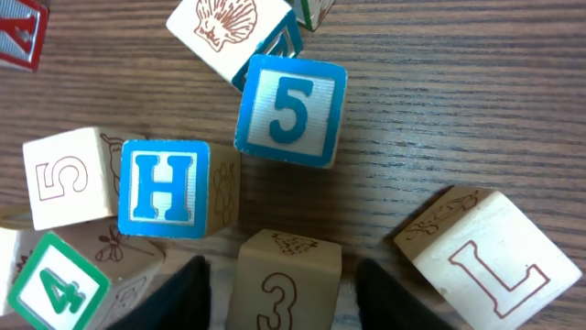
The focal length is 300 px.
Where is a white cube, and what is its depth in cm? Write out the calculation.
Location: (71, 159)
Endpoints: (79, 128), (95, 218)
Span in pixels = sqrt((95 - 79)**2 + (218 - 128)**2) = 91 px
Real span ~ 3.0 cm
Distance = focal length * real span / span in pixels = 300 * 3.0 / 91 = 9.9 cm
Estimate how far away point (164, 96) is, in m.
0.13
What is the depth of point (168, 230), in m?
0.09
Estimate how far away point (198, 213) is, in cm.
9.1
